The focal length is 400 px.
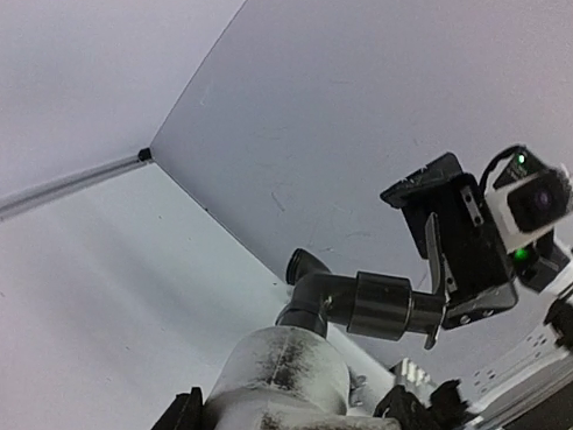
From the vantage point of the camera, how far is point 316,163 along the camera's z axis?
2.473 ft

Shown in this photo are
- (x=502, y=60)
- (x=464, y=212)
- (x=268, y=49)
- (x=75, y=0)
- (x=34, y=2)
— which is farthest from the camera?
(x=268, y=49)

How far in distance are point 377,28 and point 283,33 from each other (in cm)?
17.8

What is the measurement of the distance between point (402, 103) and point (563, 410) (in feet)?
4.867

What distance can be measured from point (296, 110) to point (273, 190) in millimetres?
168

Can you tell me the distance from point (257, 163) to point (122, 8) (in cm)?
41.3

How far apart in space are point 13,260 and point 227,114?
49.3 centimetres

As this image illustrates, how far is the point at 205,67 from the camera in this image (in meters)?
0.763

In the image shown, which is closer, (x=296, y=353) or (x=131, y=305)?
(x=296, y=353)

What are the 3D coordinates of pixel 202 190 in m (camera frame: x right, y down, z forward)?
(-0.182, -0.052, 0.843)

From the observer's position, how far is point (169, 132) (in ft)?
2.724

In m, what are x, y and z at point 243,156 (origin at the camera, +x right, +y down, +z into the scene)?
(-0.086, -0.118, 0.794)

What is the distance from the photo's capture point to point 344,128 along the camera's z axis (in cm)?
71.5

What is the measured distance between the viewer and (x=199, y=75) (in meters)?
0.773

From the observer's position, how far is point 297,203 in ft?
2.588

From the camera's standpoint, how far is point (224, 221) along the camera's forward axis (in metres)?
0.846

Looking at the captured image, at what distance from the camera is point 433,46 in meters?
0.615

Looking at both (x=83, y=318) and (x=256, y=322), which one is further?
(x=256, y=322)

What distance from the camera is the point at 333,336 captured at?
78.9 cm

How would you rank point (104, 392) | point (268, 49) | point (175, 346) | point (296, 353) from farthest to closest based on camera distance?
point (268, 49) → point (175, 346) → point (104, 392) → point (296, 353)

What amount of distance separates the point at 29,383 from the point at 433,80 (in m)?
0.747

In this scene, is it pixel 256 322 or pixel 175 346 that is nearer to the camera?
pixel 175 346

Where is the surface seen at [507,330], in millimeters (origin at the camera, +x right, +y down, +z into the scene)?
(469, 249, 732)
